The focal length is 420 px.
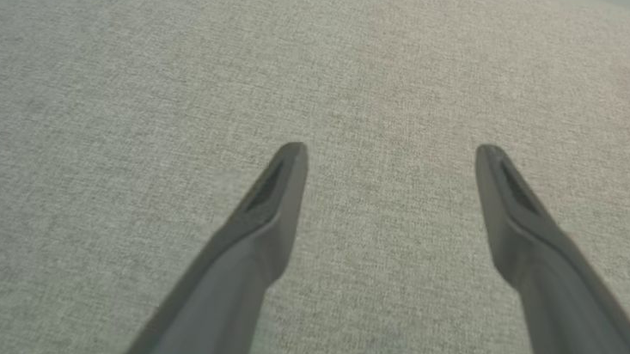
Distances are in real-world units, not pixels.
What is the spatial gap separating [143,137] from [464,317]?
154mm

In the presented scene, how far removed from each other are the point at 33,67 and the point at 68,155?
6.2cm

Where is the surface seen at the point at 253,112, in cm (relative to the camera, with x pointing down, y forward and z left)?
(-3.2, 20.7, 2.9)

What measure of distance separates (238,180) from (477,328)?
0.370 feet

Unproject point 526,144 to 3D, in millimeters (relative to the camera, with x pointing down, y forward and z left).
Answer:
(-17, 208, -112)

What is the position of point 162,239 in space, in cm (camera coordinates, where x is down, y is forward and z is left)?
(2.3, 17.0, 5.6)

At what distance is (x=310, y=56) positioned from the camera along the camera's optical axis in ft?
0.77

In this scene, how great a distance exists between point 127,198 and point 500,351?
0.15 meters

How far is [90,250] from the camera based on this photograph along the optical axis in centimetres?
16.6

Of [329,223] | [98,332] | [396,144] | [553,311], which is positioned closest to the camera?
[553,311]

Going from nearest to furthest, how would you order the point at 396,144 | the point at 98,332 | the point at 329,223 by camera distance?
1. the point at 98,332
2. the point at 329,223
3. the point at 396,144

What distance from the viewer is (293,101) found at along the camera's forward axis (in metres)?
0.21

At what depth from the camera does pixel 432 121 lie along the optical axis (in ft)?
0.70

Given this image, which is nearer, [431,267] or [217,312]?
[217,312]

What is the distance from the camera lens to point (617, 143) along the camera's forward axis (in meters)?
0.21

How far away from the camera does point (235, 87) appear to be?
0.709ft

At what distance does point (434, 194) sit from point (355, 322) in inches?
2.61

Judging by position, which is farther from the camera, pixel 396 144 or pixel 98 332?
pixel 396 144

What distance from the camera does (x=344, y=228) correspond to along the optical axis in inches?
6.92

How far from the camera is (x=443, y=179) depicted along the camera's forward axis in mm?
192

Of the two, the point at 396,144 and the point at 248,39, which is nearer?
the point at 396,144

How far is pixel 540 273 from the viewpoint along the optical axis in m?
0.07

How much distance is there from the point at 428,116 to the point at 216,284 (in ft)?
0.55
